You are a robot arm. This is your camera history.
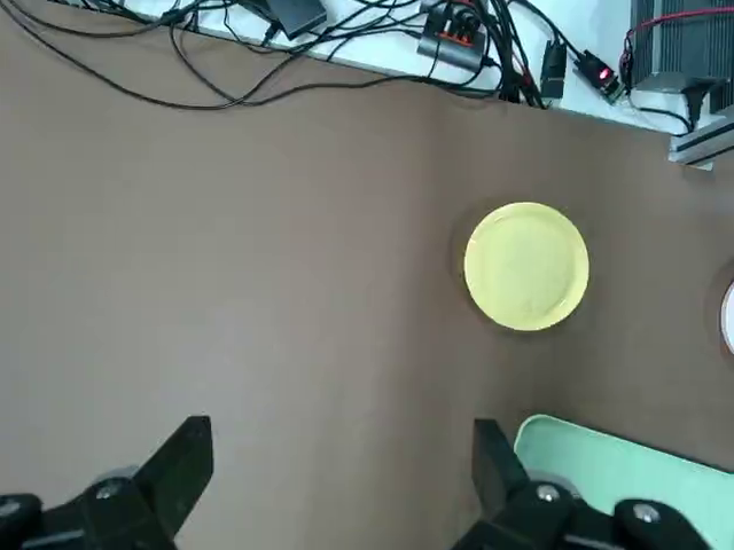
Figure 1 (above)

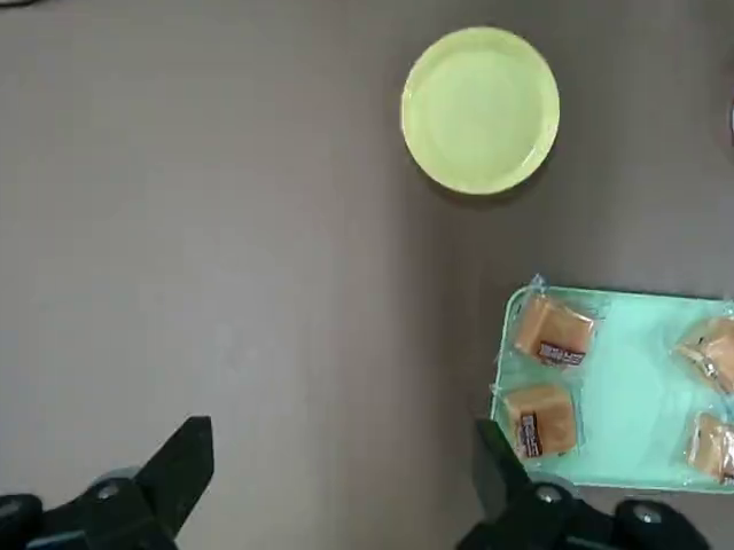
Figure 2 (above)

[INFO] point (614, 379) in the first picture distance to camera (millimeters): 659
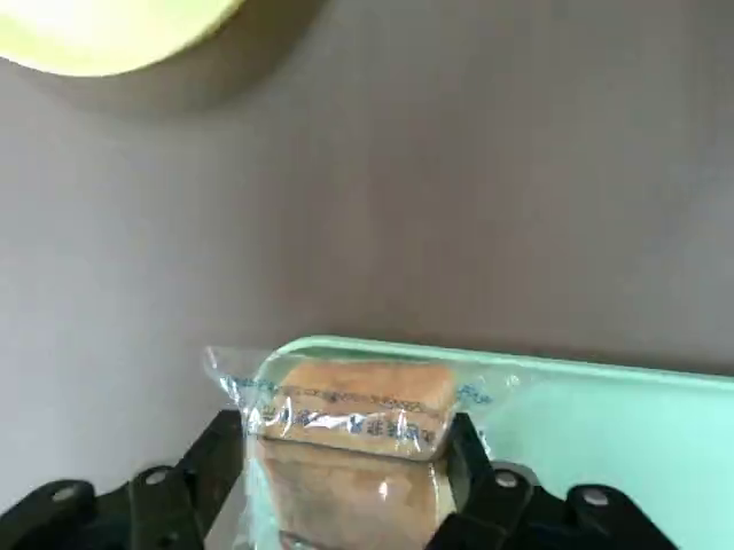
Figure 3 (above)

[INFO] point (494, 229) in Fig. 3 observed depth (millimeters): 184
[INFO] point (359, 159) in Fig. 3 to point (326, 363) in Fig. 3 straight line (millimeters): 87
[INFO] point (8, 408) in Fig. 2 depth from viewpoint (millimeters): 551
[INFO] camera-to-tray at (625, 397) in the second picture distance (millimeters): 585
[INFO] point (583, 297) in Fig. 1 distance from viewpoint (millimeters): 663
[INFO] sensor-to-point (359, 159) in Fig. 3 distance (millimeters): 185
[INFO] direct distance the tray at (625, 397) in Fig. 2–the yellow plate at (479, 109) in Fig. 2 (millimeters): 418
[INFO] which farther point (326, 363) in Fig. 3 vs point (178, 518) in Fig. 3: point (326, 363) in Fig. 3
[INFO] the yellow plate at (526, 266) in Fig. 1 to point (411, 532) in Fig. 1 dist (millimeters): 418
